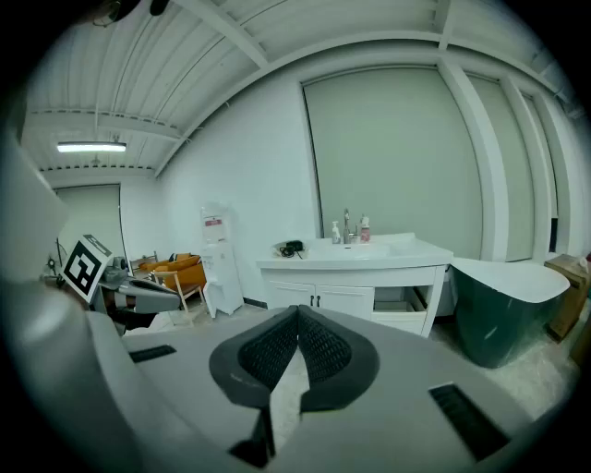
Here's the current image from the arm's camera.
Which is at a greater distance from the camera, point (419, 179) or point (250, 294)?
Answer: point (250, 294)
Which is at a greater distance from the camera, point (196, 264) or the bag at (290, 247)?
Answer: point (196, 264)
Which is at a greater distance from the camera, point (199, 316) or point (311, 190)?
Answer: point (199, 316)
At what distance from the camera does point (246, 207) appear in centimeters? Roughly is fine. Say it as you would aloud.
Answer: one hundred forty-seven centimetres
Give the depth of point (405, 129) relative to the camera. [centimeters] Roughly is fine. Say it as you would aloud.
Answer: eighty-six centimetres
